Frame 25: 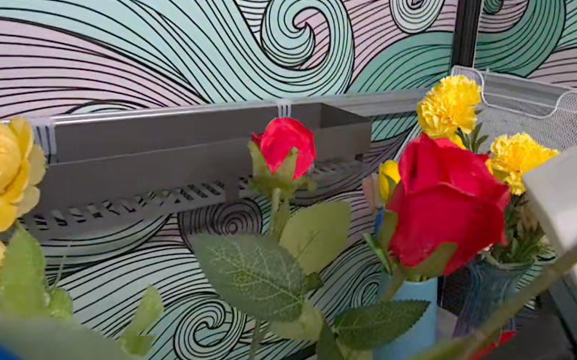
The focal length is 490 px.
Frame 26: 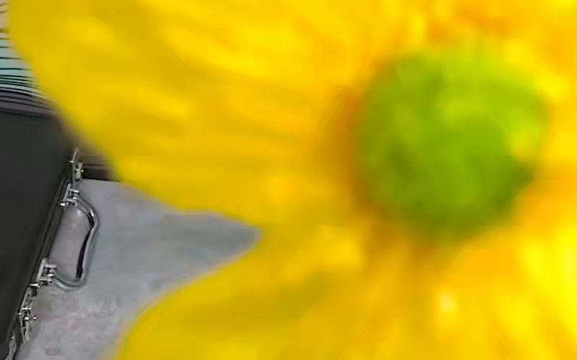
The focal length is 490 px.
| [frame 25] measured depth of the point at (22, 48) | 52.2cm |
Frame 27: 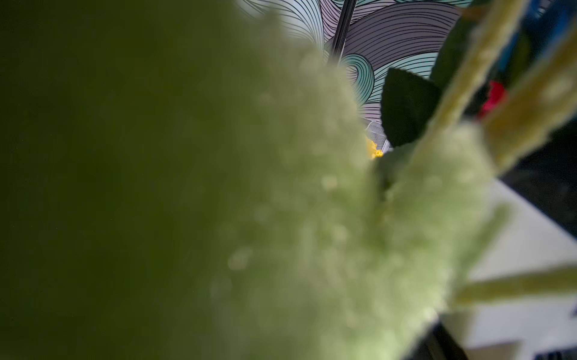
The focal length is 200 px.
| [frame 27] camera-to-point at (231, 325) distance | 4.9cm |
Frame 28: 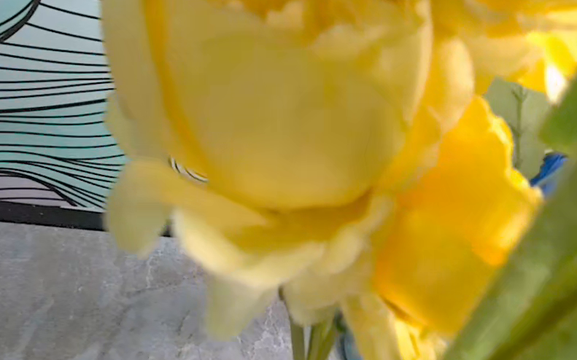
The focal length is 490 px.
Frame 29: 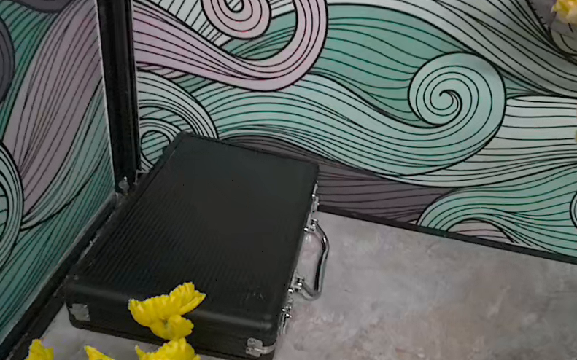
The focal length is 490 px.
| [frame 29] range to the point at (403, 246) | 66.3cm |
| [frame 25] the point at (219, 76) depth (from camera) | 63.6cm |
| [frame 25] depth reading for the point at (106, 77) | 56.9cm |
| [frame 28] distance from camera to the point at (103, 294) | 44.4cm |
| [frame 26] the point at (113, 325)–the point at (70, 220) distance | 14.0cm |
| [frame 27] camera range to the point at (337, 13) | 66.8cm |
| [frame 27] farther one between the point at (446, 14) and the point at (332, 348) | the point at (446, 14) |
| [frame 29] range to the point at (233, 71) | 69.3cm |
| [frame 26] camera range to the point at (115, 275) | 53.7cm |
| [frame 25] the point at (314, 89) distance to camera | 71.9cm |
